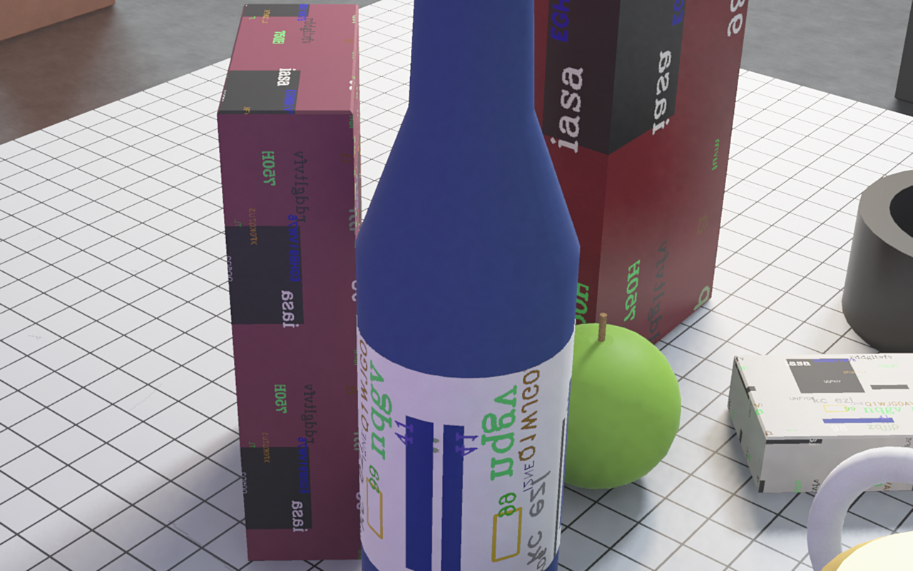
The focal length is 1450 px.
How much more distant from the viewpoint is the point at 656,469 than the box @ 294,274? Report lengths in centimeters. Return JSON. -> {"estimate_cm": 10.3}
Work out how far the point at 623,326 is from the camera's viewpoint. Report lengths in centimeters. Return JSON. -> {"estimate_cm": 57.1}
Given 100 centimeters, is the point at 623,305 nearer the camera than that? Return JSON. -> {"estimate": true}
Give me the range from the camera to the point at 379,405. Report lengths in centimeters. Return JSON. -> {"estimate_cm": 39.1}
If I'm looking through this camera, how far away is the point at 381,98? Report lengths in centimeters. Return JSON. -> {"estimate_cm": 82.2}
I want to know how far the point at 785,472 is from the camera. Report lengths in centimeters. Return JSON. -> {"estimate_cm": 51.4}
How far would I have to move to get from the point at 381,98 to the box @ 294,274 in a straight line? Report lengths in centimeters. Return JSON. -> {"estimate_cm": 40.7}
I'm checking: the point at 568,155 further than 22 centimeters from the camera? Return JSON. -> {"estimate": true}
